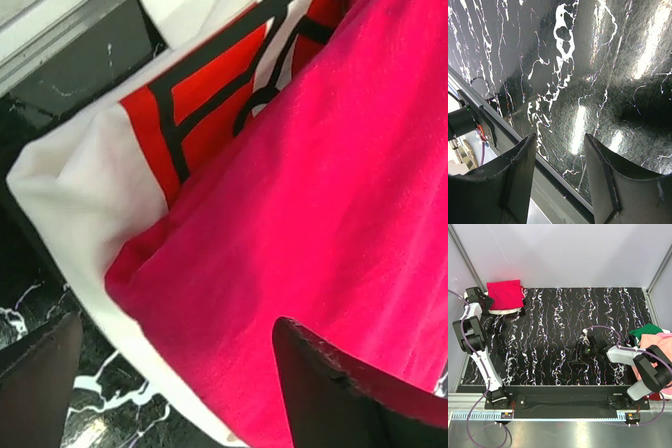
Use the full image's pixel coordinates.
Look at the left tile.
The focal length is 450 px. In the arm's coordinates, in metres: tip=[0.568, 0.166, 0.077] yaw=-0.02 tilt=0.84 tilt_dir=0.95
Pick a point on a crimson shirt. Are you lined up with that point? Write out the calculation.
Crimson shirt: at (352, 209)
Spot straight below the gripper: (161, 320)
Gap right in the picture: about 0.068 m
Gap up in the picture: about 0.038 m
Picture right, in the arm's axes = (cos(yaw), sin(yaw)) = (cos(-0.02), sin(-0.02)) = (1.000, -0.020)
Picture up, in the arm's axes = (-sin(yaw), cos(yaw)) = (0.020, 1.000)
Move = gap right * picture right + gap up * picture up = 0.068 * (1.000, -0.020) + 0.038 * (0.020, 1.000) = (0.069, 0.037) m
Goal = tip + move = (0.568, 0.166) + (0.069, 0.037) = (0.637, 0.203) m
Length of the move = sqrt(0.069^2 + 0.037^2) = 0.078 m
Lined up (within 0.02 m)? 0.078 >= 0.02, so no
